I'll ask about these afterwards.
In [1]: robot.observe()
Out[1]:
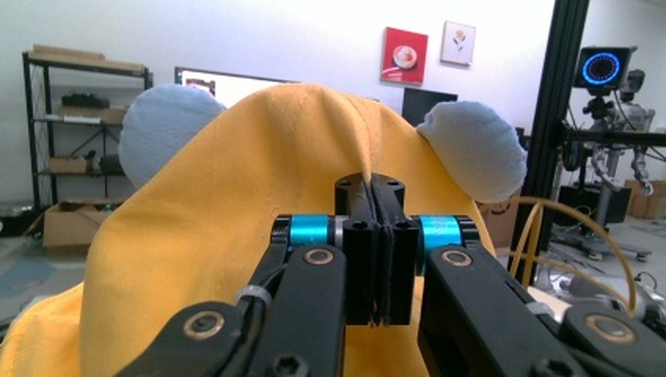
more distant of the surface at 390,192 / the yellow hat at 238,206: yellow hat at 238,206
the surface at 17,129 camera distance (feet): 8.0
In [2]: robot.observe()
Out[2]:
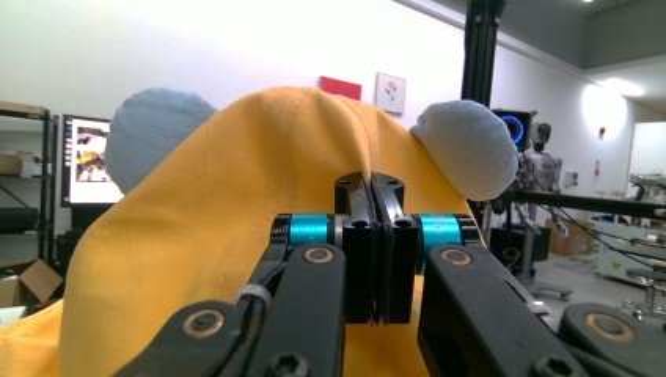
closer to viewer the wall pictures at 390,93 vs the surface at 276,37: surface at 276,37
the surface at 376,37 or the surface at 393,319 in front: surface at 393,319
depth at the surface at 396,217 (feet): 0.3
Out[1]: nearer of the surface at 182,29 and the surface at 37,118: surface at 37,118
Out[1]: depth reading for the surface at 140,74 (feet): 8.0
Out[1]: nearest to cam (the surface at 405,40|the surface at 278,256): surface at 278,256
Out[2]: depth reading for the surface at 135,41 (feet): 8.4
